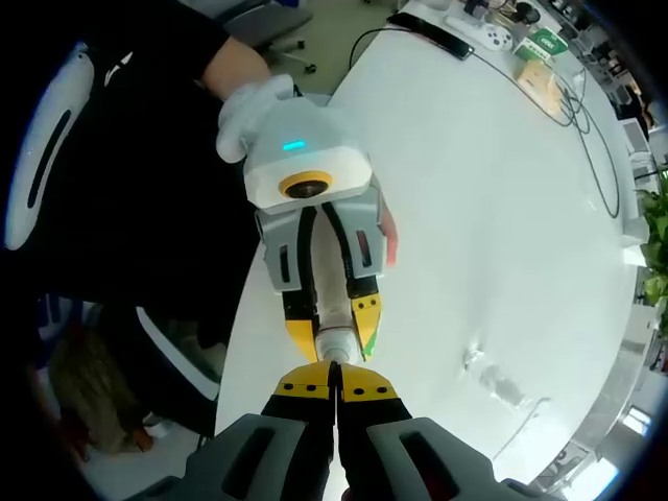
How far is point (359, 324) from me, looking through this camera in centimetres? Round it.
15
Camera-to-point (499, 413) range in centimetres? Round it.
24
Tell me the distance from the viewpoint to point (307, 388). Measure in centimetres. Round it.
8
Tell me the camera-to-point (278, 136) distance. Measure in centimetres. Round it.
9
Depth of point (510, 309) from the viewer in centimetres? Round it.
23
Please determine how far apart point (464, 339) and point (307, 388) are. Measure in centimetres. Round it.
23
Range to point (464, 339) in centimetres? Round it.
23
